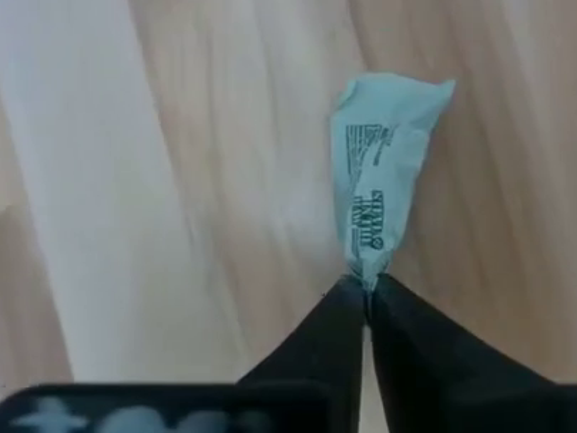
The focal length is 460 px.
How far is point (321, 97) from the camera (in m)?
0.110
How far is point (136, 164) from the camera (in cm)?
11.9
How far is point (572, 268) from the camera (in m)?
0.102
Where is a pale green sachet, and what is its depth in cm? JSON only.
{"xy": [392, 104], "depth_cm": 10.3}
